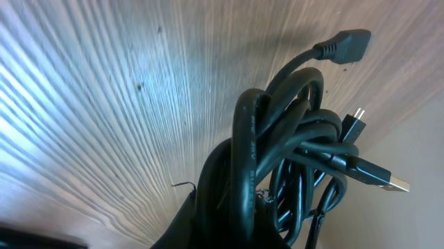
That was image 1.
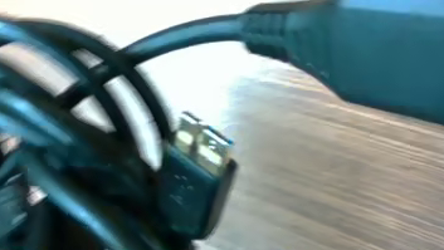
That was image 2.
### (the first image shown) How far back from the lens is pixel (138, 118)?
Approx. 8.3 inches.

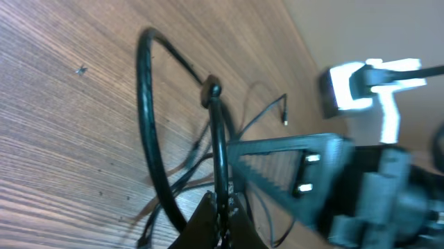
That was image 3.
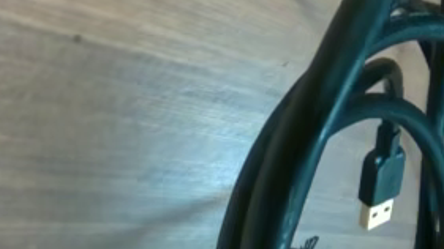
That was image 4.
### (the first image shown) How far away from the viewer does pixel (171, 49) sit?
Approx. 6.4 inches.

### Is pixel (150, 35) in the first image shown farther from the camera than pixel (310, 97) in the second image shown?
No.

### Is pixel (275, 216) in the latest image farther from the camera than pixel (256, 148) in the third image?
No.

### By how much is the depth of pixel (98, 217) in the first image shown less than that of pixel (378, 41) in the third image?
4.9 inches.

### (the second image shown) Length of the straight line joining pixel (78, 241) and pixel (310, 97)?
Approx. 7.0 inches.

